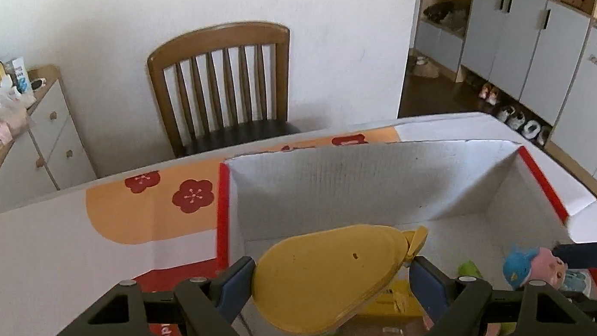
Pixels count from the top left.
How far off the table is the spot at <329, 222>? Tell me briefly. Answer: Measured up from the table, the spot at <329, 222> is at 37mm.
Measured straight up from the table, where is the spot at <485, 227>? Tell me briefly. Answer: Measured up from the table, the spot at <485, 227> is at 20mm.
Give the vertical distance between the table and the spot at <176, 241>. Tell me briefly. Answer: Measured up from the table, the spot at <176, 241> is at 0mm.
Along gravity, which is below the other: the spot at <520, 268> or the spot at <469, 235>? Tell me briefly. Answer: The one that's lower is the spot at <469, 235>.
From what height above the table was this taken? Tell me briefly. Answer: The lens's height over the table is 279mm.
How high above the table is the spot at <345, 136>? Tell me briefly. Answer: Relative to the table, the height of the spot at <345, 136> is 0mm.
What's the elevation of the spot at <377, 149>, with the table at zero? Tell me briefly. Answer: The spot at <377, 149> is 121mm above the table.
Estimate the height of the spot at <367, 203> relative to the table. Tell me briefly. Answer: Relative to the table, the height of the spot at <367, 203> is 59mm.
